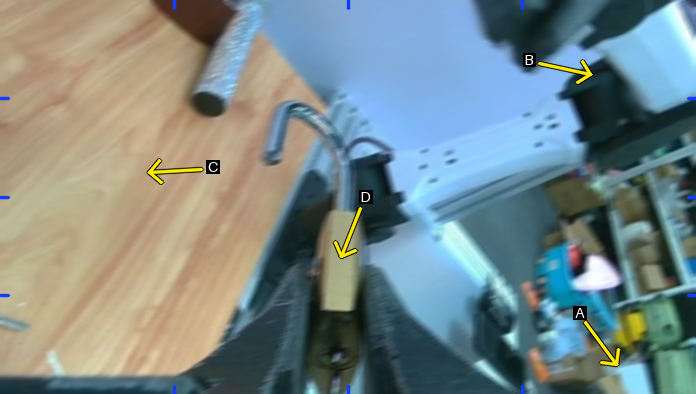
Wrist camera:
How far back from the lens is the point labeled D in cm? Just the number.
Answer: 12.7
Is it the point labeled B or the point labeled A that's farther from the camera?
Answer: point labeled A
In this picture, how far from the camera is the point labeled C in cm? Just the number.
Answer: 52.8
